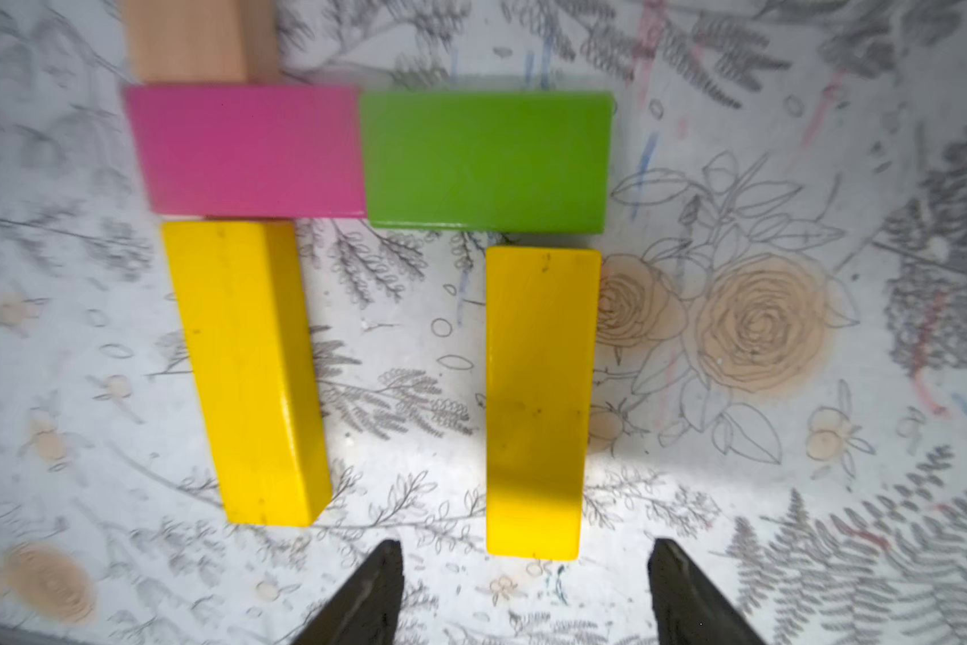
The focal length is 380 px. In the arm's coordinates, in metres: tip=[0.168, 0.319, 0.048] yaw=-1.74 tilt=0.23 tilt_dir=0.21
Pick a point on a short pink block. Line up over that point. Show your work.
Short pink block: pixel (241, 150)
Going straight down, the gripper lands at: (535, 502)
Offset right in the picture ≈ -0.075 m
Offset up in the picture ≈ 0.092 m
Picture right, in the arm's axes = (cos(yaw), sin(yaw)) = (cos(-1.74), sin(-1.74)) = (-0.168, -0.986)
Picture up, in the arm's axes = (-sin(yaw), cos(yaw)) = (0.986, -0.168)
Move = offset right × picture right + offset up × picture up = -0.075 × (-0.168, -0.986) + 0.092 × (0.986, -0.168) = (0.103, 0.058) m
Target = tip + move = (0.168, 0.319) + (0.103, 0.058) = (0.271, 0.377) m
Length of the move = √(0.103² + 0.058²) = 0.118 m
Lined up to begin with (within 0.02 m)? 0.118 ≥ 0.02, so no
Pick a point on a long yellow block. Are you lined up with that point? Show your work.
Long yellow block: pixel (233, 260)
Going straight down, the gripper lands at: (535, 502)
Offset right in the picture ≈ -0.083 m
Offset up in the picture ≈ 0.067 m
Picture right, in the arm's axes = (cos(yaw), sin(yaw)) = (cos(-1.74), sin(-1.74)) = (-0.168, -0.986)
Picture up, in the arm's axes = (-sin(yaw), cos(yaw)) = (0.986, -0.168)
Move = offset right × picture right + offset up × picture up = -0.083 × (-0.168, -0.986) + 0.067 × (0.986, -0.168) = (0.080, 0.071) m
Target = tip + move = (0.168, 0.319) + (0.080, 0.071) = (0.248, 0.390) m
Length of the move = √(0.080² + 0.071²) = 0.107 m
Lined up (within 0.02 m)? 0.107 ≥ 0.02, so no
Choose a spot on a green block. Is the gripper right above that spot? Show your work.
Green block: pixel (472, 160)
Going straight down, the gripper lands at: (535, 502)
Offset right in the picture ≈ -0.016 m
Offset up in the picture ≈ 0.090 m
Picture right, in the arm's axes = (cos(yaw), sin(yaw)) = (cos(-1.74), sin(-1.74)) = (-0.168, -0.986)
Picture up, in the arm's axes = (-sin(yaw), cos(yaw)) = (0.986, -0.168)
Move = offset right × picture right + offset up × picture up = -0.016 × (-0.168, -0.986) + 0.090 × (0.986, -0.168) = (0.091, 0.001) m
Target = tip + move = (0.168, 0.319) + (0.091, 0.001) = (0.259, 0.320) m
Length of the move = √(0.091² + 0.001²) = 0.091 m
Lined up (within 0.02 m)? 0.091 ≥ 0.02, so no
